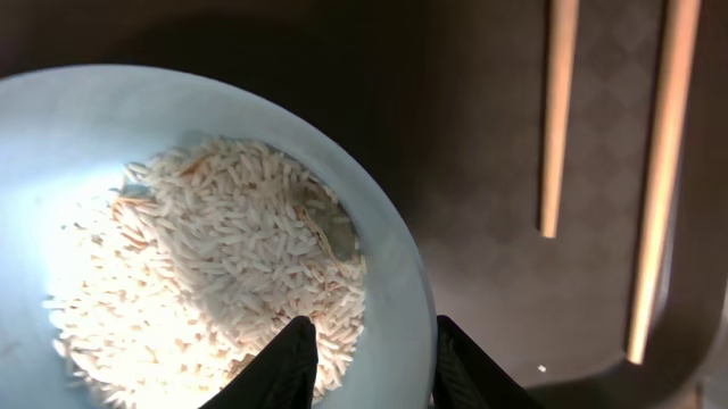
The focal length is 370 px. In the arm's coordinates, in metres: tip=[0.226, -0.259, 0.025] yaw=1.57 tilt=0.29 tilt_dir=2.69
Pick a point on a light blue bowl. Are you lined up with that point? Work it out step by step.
Light blue bowl: pixel (92, 117)
Where the gripper would land: (356, 303)
Gap right in the picture ≈ -0.061 m
Gap up in the picture ≈ 0.055 m
Picture right, in the arm's axes = (cos(yaw), sin(yaw)) = (cos(1.57), sin(1.57)) = (0.001, 1.000)
Picture up, in the arm's axes = (-sin(yaw), cos(yaw)) = (-1.000, 0.001)
Move = gap right * picture right + gap up * picture up = -0.061 * (0.001, 1.000) + 0.055 * (-1.000, 0.001) = (-0.055, -0.061) m
New position = tip + move = (0.226, -0.259) + (-0.055, -0.061) = (0.171, -0.320) m
Distance to move = sqrt((-0.055)^2 + (-0.061)^2) = 0.082 m
Lined up (within 0.02 m)? 0.082 >= 0.02, so no
